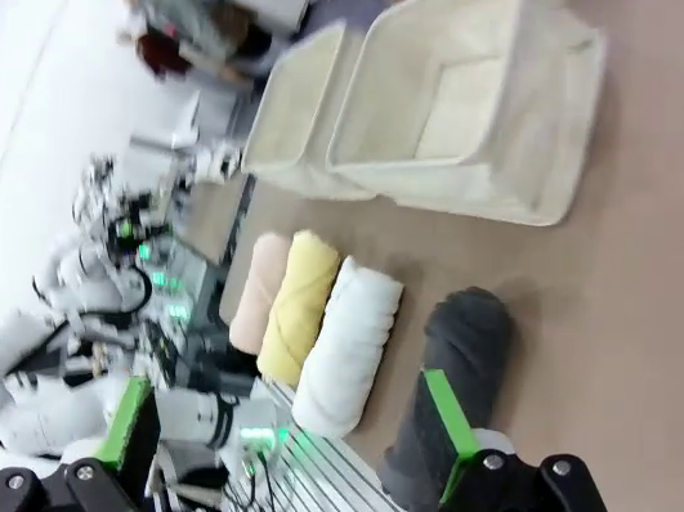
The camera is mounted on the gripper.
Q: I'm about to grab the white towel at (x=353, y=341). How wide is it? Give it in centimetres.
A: 7.8 centimetres.
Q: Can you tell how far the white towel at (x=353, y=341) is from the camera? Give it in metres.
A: 0.529 metres.
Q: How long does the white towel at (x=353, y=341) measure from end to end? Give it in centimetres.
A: 20.9 centimetres.
